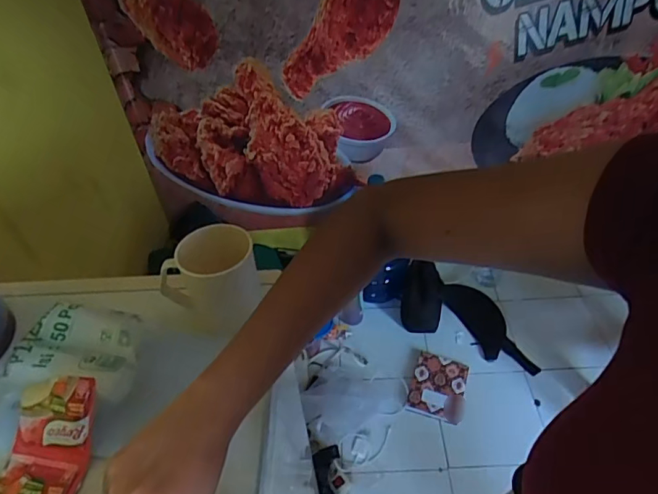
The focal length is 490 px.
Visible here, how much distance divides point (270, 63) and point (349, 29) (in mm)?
264

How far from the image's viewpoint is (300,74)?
1.509m

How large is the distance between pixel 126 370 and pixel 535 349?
59.18 inches

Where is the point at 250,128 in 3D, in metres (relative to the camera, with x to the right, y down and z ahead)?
(-0.258, -0.392, 1.628)

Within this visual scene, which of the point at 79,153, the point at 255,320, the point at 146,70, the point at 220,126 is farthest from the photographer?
the point at 220,126

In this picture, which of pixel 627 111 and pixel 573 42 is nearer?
pixel 573 42

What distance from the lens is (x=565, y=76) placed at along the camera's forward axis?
151.3 centimetres

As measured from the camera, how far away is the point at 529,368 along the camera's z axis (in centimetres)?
166.2

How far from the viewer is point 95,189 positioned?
52.75 inches

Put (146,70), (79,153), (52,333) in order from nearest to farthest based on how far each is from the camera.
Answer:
(52,333)
(79,153)
(146,70)

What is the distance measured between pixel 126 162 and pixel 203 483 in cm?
134.3

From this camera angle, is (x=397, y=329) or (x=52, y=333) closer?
(x=52, y=333)

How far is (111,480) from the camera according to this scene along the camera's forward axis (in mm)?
312

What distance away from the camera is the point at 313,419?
145.4 cm

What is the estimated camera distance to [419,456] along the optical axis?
145.9 centimetres

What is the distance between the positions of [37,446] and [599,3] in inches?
61.14

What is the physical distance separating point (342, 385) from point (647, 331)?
143.7 cm

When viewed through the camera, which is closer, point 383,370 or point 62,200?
point 62,200

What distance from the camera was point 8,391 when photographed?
0.494 metres

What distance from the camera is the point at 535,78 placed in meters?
1.521

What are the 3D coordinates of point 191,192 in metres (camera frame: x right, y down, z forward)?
(-0.497, -0.198, 1.783)

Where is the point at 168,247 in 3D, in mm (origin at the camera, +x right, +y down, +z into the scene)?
(-577, 1, 1775)

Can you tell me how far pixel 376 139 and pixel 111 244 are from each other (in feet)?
3.051
